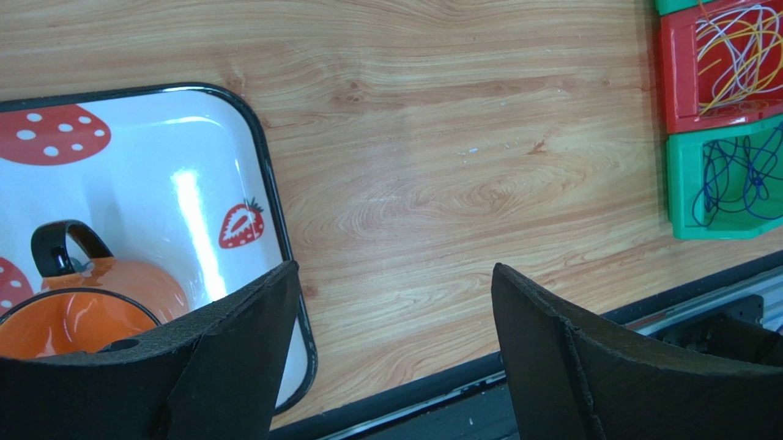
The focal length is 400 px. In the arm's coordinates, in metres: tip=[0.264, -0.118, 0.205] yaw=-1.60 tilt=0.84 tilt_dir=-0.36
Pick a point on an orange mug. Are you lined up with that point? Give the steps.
Orange mug: at (93, 295)
Spot straight below the gripper: (315, 224)
Offset right in the image ≈ -0.131 m
Offset up in the image ≈ -0.027 m
Image right, in the arm's axes = (cos(yaw), sin(yaw)) = (cos(-1.60), sin(-1.60)) = (-0.029, -1.000)
Image up, in the arm's axes = (-sin(yaw), cos(yaw)) = (1.000, -0.029)
Move = offset right × image right + offset up × image up = -0.131 × (-0.029, -1.000) + (-0.027) × (1.000, -0.029) = (-0.023, 0.132) m
Target = tip + move = (0.264, -0.118) + (-0.023, 0.132) = (0.241, 0.014) m
Length of the move = √((-0.023)² + 0.132²) = 0.134 m
Lined up (within 0.02 m)? 0.134 ≥ 0.02, so no
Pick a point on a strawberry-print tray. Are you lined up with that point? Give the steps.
Strawberry-print tray: at (139, 161)
Spot straight below the gripper: (315, 224)
Offset right in the image ≈ -0.125 m
Offset up in the image ≈ 0.049 m
Image right, in the arm's axes = (cos(yaw), sin(yaw)) = (cos(-1.60), sin(-1.60)) = (-0.029, -1.000)
Image up, in the arm's axes = (-sin(yaw), cos(yaw)) = (1.000, -0.029)
Move = offset right × image right + offset up × image up = -0.125 × (-0.029, -1.000) + 0.049 × (1.000, -0.029) = (0.053, 0.124) m
Target = tip + move = (0.264, -0.118) + (0.053, 0.124) = (0.317, 0.006) m
Length of the move = √(0.053² + 0.124²) = 0.135 m
Lined up (within 0.02 m)? 0.135 ≥ 0.02, so no
